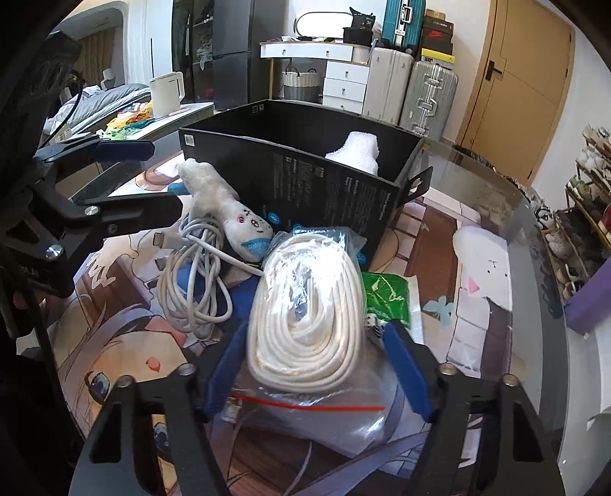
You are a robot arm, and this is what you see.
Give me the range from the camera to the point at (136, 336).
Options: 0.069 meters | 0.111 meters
0.111 meters
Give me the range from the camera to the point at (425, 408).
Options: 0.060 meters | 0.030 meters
0.060 meters
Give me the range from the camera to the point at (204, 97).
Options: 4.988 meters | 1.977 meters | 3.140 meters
1.977 meters
